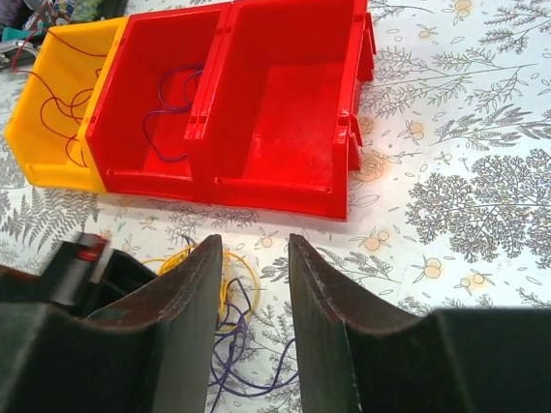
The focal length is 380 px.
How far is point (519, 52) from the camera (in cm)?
31.0
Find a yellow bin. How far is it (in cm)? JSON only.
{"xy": [45, 131], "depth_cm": 42.9}
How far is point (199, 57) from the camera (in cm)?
41.2
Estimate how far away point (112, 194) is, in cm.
42.1
